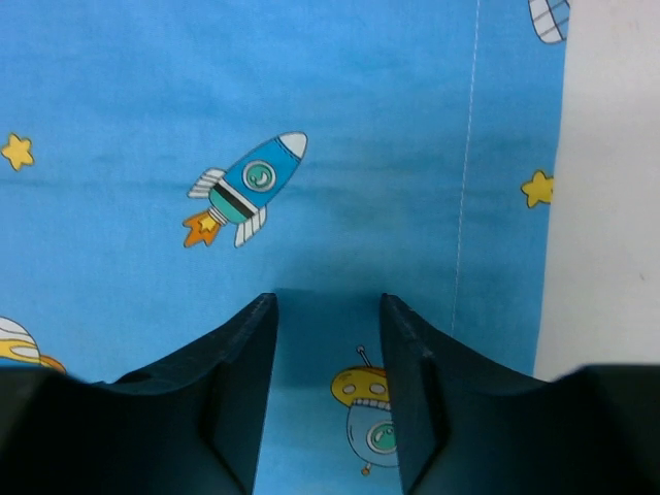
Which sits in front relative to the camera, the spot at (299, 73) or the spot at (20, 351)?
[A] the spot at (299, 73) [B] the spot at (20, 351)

A

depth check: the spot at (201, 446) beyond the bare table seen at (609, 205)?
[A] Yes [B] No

B

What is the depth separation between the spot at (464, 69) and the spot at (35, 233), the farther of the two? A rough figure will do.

1 inch.

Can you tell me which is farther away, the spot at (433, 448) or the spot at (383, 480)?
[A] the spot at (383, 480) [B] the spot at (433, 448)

A

